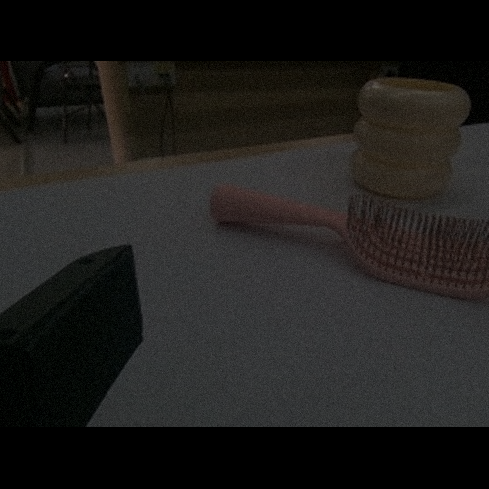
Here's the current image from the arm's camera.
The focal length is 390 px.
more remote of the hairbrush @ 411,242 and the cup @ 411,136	cup
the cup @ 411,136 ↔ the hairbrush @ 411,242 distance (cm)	13.2
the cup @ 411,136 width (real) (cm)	10.0
